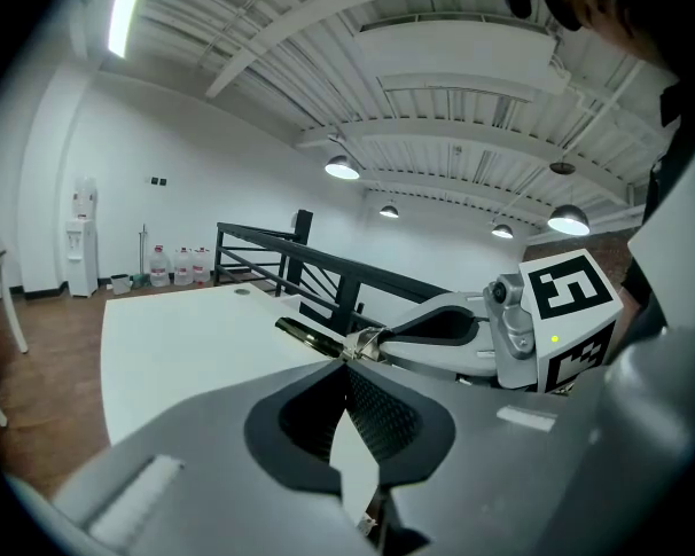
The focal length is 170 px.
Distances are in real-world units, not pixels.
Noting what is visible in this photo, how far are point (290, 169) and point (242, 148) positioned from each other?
1042 mm

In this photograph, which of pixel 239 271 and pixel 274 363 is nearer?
pixel 274 363

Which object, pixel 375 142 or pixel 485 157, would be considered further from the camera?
pixel 375 142

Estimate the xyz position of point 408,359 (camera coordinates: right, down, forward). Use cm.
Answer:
(5.0, 6.6, 12.9)

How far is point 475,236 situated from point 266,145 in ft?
18.44

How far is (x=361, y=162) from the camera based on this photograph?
369.8 cm

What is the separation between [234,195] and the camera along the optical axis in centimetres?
227.6

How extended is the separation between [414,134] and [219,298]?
106.54 inches

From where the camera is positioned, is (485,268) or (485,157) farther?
(485,268)

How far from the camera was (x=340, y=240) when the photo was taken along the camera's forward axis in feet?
17.14

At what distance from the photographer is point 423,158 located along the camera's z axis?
278.8cm

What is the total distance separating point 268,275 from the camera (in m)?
1.01

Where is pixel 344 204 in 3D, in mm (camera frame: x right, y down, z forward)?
(-81, -2173, 4870)

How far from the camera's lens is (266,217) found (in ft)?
9.51

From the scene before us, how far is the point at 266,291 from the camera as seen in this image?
206.1cm

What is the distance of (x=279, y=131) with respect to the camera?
94.28 inches

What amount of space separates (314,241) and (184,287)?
2988 mm
